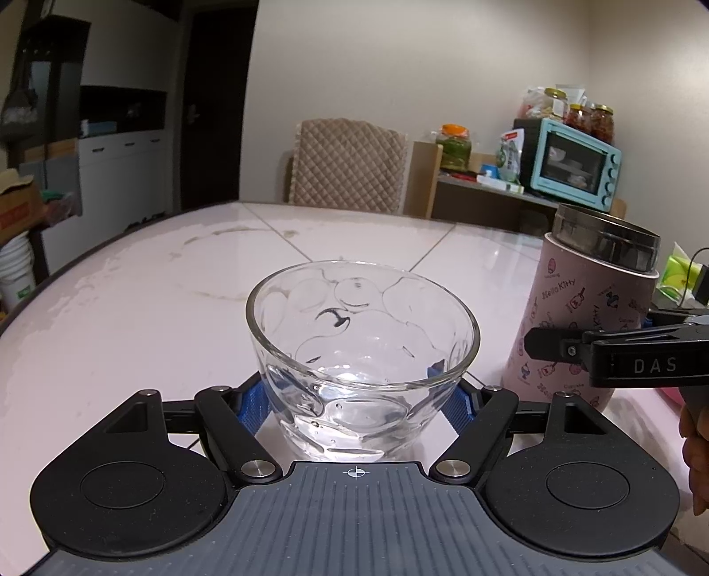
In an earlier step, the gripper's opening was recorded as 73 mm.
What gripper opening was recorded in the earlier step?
73 mm
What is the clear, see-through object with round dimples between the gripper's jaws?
It is a glass bowl.
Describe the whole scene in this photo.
A gripper is positioned around a clear dimpled vessel on a pale, marble-look table, with a patterned canister standing to the right. Behind the table are a quilted chair and a shelf holding a small oven with jars on top. White cabinets and a dark door are at the left, and part of a hand shows at the right edge.
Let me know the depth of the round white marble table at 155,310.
24.9 centimetres
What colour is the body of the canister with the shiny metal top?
The canister's body is pink.
